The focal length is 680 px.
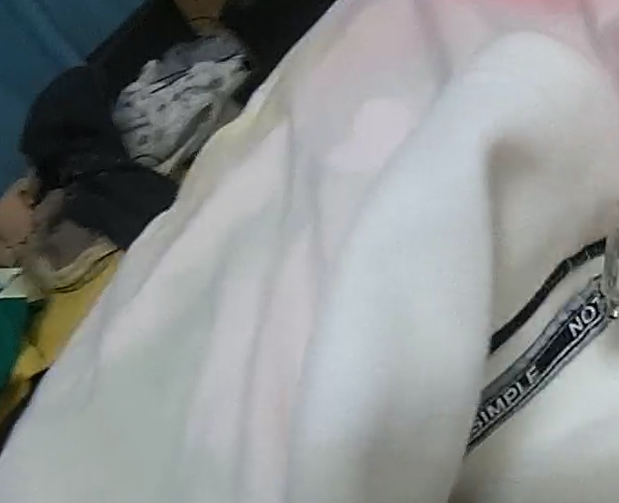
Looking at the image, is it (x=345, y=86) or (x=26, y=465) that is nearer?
(x=26, y=465)

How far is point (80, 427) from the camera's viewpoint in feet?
1.005

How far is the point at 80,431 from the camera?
30.3cm

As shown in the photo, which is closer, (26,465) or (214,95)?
(26,465)

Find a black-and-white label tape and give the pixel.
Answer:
(544, 358)

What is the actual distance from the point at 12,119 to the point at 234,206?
136.9 centimetres

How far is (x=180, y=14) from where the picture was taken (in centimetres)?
174.3

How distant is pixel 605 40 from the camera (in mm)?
308

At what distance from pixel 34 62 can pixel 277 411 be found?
62.25 inches

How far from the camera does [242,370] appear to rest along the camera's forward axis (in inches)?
10.95

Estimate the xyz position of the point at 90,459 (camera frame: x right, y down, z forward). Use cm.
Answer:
(-10.1, 9.0, 28.5)

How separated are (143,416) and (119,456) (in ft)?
0.070

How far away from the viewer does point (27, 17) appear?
153.9cm

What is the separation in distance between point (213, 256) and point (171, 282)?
27 millimetres

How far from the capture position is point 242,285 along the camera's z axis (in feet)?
1.060

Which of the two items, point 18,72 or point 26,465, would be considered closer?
point 26,465

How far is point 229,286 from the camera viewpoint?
329mm

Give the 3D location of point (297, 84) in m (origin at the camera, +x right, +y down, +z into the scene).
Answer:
(-0.010, -0.117, 0.462)
